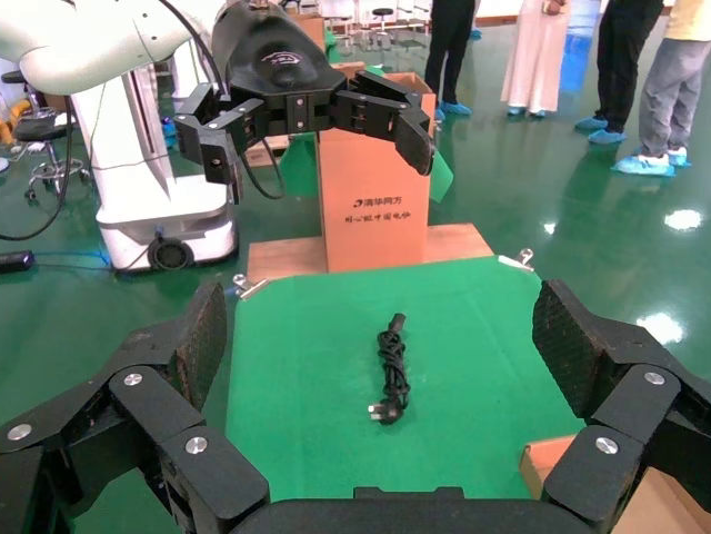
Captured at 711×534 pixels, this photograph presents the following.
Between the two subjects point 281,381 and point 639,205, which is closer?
point 281,381

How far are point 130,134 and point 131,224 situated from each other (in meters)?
0.415

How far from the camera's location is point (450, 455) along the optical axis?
64.0 cm

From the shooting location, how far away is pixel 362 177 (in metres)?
1.869

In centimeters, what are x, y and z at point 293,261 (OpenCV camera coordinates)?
(-30.1, -2.4, 236.2)

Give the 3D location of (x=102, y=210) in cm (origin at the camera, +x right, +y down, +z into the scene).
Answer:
(-117.1, -26.0, 222.6)

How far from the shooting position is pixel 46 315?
86.38 inches

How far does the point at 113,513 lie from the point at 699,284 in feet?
7.919

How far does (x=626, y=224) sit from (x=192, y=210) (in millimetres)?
2217

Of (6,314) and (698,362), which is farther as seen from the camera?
(6,314)

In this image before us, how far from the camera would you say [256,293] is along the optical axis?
0.969 metres

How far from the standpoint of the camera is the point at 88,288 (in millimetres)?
2357

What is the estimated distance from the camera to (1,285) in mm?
2412

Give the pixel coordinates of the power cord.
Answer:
(389, 366)

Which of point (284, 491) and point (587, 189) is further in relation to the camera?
point (587, 189)

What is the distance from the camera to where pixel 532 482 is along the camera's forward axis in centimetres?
58.9

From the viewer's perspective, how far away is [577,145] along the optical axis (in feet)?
11.471

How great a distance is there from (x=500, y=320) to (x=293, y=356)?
0.374m
